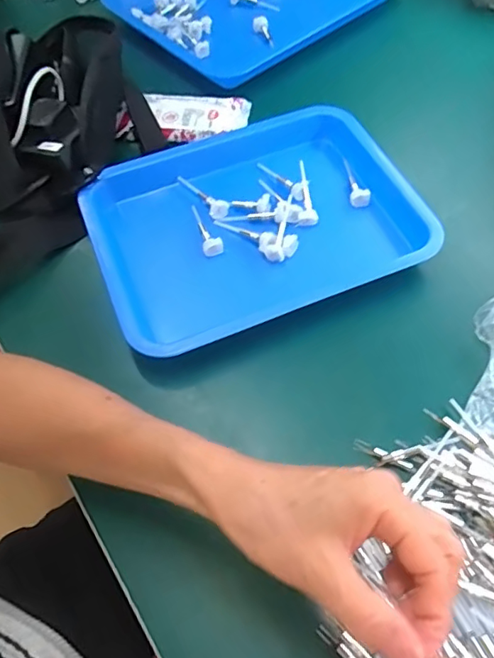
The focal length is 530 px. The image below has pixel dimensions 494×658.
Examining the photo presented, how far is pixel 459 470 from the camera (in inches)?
13.96

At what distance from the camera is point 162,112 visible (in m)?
0.589

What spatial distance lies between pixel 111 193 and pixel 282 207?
0.165m

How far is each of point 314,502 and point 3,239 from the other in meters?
0.385

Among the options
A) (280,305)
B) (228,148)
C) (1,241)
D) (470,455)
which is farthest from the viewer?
(228,148)

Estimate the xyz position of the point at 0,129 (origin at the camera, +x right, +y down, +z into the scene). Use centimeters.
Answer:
(-25.8, -21.0, 58.2)

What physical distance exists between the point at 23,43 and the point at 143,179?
0.247 m

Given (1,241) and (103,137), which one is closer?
(1,241)

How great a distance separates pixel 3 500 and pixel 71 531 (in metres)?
0.770

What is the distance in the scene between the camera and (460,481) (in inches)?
13.91

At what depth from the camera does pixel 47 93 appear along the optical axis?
0.561 m

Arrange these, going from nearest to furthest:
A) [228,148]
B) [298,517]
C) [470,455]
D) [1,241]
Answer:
1. [298,517]
2. [470,455]
3. [1,241]
4. [228,148]

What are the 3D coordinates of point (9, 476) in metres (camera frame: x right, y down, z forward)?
(-0.520, 0.328, 1.192)

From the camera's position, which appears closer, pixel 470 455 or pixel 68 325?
pixel 470 455

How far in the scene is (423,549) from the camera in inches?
9.06

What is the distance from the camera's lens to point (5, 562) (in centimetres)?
51.0

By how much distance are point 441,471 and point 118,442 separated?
22.0 centimetres

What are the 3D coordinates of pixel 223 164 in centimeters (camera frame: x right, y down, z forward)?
(-2.3, -16.8, 54.7)

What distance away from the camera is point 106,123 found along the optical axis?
0.566 metres

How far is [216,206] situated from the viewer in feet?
1.658

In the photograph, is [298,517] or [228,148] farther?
[228,148]

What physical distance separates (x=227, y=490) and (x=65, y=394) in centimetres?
12.3

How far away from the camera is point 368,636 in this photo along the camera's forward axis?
213 mm
